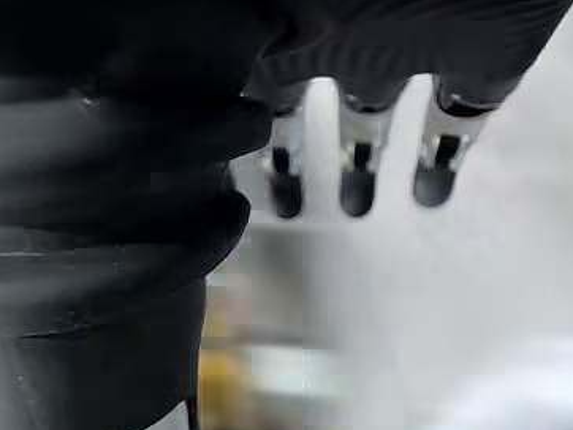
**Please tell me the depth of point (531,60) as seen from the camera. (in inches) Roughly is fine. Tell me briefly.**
The range from the camera to point (531,60) is 4 inches.

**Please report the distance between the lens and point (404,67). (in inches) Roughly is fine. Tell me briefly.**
The camera sees point (404,67) at a depth of 4 inches.

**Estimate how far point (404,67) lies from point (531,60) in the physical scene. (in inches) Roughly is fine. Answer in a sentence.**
A string stretched from point (531,60) to point (404,67) would measure 1 inch.

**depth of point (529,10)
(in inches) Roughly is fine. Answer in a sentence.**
From where the picture was taken, point (529,10) is about 3 inches away.

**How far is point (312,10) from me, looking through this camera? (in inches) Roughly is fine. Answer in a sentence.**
From the look of it, point (312,10) is 3 inches from the camera.

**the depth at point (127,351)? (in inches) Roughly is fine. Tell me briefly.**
Measured from the camera, point (127,351) is 3 inches away.

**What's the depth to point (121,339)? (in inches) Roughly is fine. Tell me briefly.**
Point (121,339) sits 3 inches from the camera.

